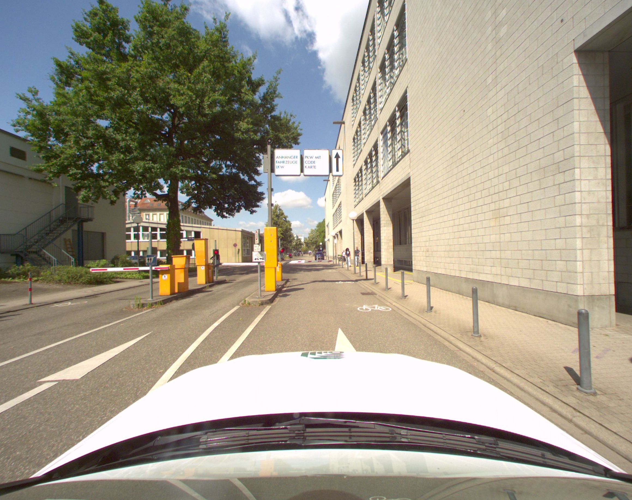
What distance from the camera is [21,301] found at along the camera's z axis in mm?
9116

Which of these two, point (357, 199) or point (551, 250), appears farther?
point (357, 199)

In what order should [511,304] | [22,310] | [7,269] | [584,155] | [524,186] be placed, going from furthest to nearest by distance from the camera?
[7,269], [22,310], [511,304], [524,186], [584,155]

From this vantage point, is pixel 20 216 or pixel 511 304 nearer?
pixel 511 304

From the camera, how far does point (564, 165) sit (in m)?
4.75

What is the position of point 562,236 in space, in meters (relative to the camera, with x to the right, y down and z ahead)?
(4.55, -0.25, 4.81)

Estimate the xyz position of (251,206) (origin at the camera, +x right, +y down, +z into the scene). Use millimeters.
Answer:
(-5857, -3943, 24248)

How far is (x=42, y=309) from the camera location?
26.6 ft

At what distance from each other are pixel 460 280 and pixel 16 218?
78.5 feet

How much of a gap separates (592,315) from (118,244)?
3002cm

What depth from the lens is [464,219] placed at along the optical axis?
7.93 m

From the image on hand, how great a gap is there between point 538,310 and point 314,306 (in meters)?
5.01

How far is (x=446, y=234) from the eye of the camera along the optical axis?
8952mm

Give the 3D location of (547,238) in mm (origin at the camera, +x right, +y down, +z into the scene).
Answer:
(4532, -220, 5116)

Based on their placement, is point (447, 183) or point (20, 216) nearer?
point (447, 183)

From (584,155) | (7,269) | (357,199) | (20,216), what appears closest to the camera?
(584,155)

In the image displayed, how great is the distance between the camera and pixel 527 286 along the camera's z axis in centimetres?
562

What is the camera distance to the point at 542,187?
205 inches

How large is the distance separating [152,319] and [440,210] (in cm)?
933

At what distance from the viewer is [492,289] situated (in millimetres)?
6752

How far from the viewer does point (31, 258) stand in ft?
49.1

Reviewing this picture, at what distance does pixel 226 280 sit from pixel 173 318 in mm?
8089

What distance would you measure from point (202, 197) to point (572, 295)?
2564cm
